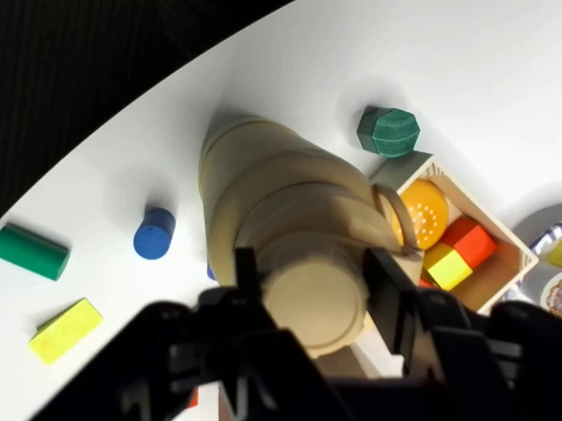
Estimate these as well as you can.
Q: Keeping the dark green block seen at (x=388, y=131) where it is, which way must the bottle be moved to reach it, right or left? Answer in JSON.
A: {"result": "right"}
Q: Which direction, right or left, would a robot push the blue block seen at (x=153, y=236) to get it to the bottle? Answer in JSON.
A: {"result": "right"}
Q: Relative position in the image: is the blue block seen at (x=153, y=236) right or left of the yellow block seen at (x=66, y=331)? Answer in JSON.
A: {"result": "right"}
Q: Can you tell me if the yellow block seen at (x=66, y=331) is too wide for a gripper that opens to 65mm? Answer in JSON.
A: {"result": false}
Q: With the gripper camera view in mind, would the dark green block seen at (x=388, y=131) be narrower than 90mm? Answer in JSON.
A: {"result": true}
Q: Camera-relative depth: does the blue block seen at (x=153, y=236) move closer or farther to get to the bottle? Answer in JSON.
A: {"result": "closer"}
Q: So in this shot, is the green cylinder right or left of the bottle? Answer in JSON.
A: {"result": "left"}
